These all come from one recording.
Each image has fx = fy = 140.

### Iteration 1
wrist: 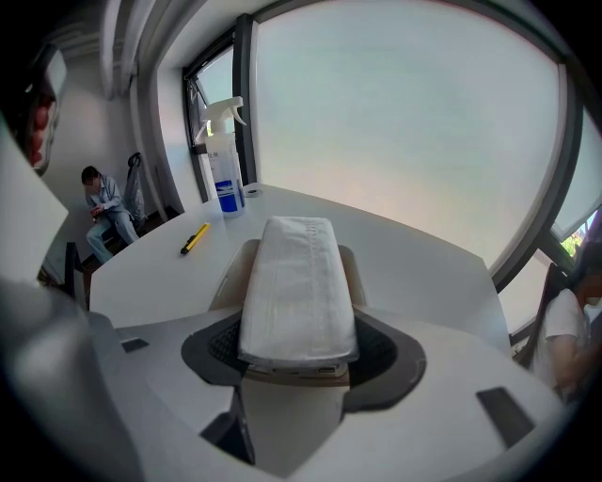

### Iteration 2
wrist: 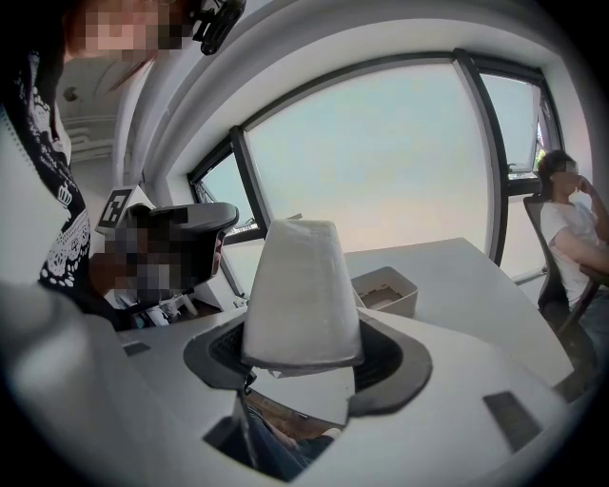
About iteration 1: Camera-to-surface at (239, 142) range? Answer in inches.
30.5
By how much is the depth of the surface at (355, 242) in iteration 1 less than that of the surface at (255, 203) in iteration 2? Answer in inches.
32.6
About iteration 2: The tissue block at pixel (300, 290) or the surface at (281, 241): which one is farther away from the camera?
surface at (281, 241)
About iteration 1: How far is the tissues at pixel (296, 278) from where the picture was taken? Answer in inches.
3.7
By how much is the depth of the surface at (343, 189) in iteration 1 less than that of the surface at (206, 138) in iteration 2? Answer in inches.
7.0
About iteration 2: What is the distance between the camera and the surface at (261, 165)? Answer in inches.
41.1
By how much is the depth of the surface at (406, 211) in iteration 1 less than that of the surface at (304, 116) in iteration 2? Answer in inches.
8.1
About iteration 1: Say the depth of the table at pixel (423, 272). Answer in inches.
7.9
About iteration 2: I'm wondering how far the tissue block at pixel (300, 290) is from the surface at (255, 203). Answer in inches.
44.0
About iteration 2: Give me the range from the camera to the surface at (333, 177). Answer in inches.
34.4
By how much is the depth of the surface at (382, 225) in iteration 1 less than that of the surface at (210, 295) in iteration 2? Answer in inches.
51.1
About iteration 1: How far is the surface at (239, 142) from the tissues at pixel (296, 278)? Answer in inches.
39.8
